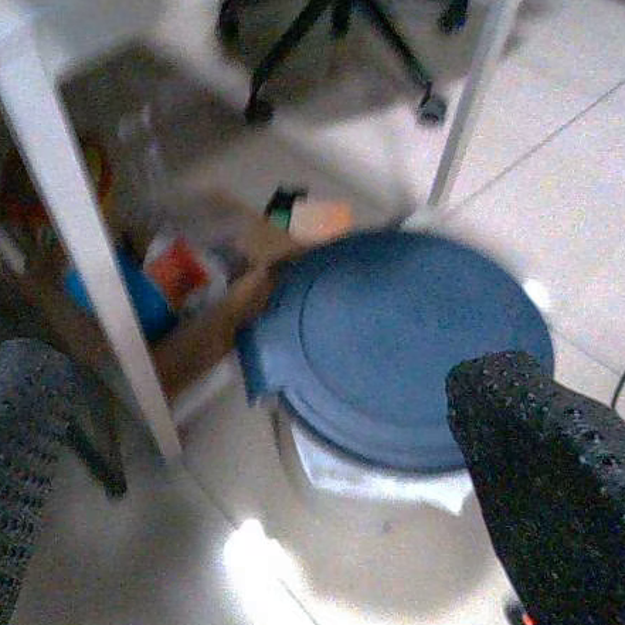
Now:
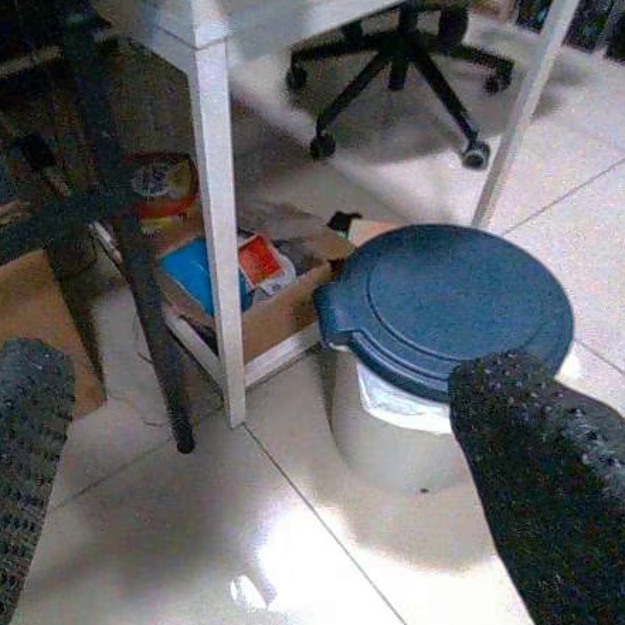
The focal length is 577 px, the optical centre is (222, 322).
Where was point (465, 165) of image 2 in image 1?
[420, 122]
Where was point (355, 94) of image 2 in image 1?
[290, 46]
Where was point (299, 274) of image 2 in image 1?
[230, 282]
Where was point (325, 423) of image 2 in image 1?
[273, 451]
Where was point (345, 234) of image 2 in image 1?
[286, 222]
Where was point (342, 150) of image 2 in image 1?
[284, 110]
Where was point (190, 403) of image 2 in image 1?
[118, 438]
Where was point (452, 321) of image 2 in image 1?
[403, 365]
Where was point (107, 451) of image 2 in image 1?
hidden
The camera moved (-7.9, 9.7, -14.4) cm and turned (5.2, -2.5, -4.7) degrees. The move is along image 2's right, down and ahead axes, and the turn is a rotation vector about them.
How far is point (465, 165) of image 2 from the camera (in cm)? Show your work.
Match in image 1: (420, 122)
Lens distortion: small
Without the rotation = (420, 122) rotated by (-5.2, 2.5, 4.7) degrees = (457, 194)
Disparity in y = 194 − 165 = 29 px
Pixels from centre = 194 − 322 = -128 px
Depth = (focal length × move down − pixels from centre × move ahead) ÷ disparity = (577 × 9.7 − (-128) × (-14.4)) ÷ 29 = (5596.9 − 1843.2) ÷ 29 = 3753.7 ÷ 29 = 129.4 cm
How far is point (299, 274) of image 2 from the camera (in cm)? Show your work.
Match in image 1: (230, 282)
Lens distortion: small
Without the rotation = (230, 282) rotated by (-5.2, 2.5, 4.7) degrees = (256, 336)
Disparity in y = 336 − 274 = 62 px
Pixels from centre = 336 − 322 = 14 px
Depth = (focal length × move down − pixels from centre × move ahead) ÷ disparity = (577 × 9.7 − 14 × (-14.4)) ÷ 62 = (5596.9 − (-201.6)) ÷ 62 = 5798.5 ÷ 62 = 93.5 cm
